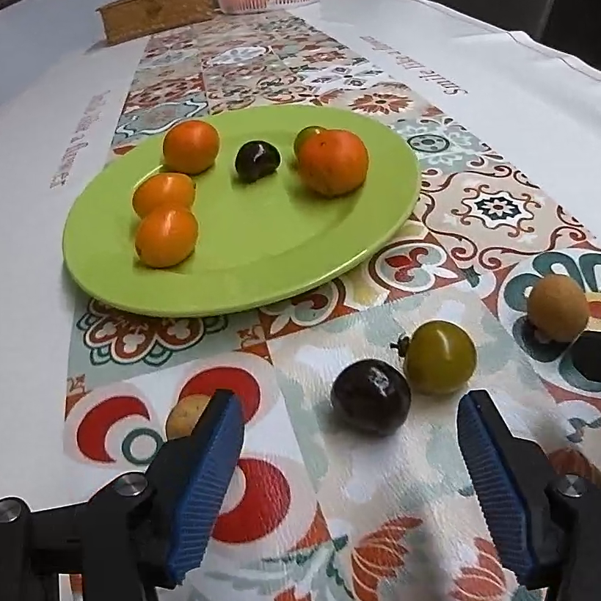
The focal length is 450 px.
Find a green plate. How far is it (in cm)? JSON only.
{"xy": [275, 239], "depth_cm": 23.7}
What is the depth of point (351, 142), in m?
0.247
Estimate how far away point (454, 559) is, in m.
0.123
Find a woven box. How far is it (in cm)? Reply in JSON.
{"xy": [181, 4], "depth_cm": 79.9}
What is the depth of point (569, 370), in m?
0.173
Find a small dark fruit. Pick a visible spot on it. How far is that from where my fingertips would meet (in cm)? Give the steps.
Where the fingertips would meet: at (349, 400), depth ≈ 13.1 cm
Small dark fruit: at (369, 395), depth ≈ 14.7 cm
Ahead = object depth - fingertip depth = 14.7 - 13.1 = 1.6 cm
Right of the fingertips ≈ 0.7 cm
Down from the fingertips ≈ 0.3 cm
Total distance = sqrt(ahead^2 + right^2 + down^2) = sqrt(1.6^2 + 0.7^2 + 0.3^2) = 1.8 cm
